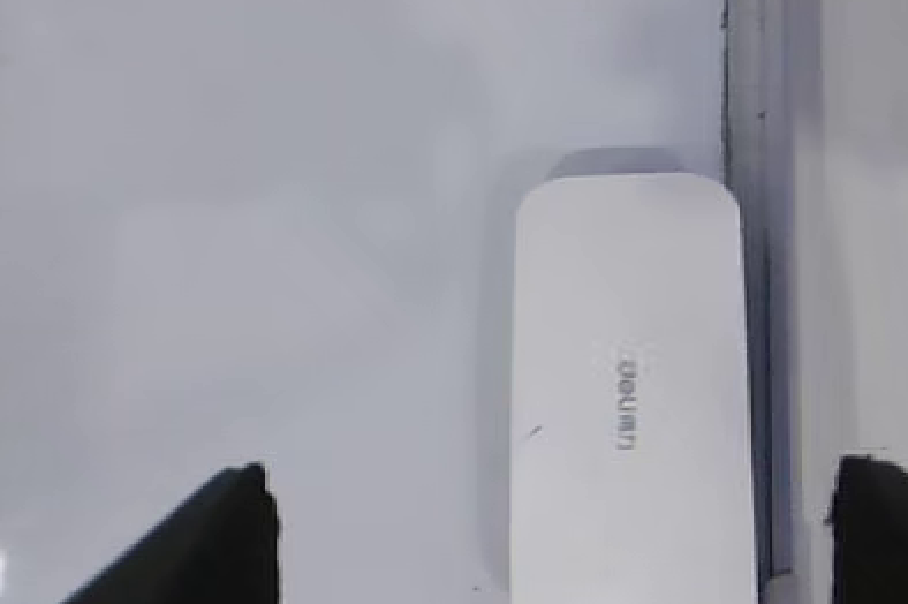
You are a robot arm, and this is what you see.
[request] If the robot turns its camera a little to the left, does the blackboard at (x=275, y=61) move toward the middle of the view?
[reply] yes
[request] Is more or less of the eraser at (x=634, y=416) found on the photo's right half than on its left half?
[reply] more
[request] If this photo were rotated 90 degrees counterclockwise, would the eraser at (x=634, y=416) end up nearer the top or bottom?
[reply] top
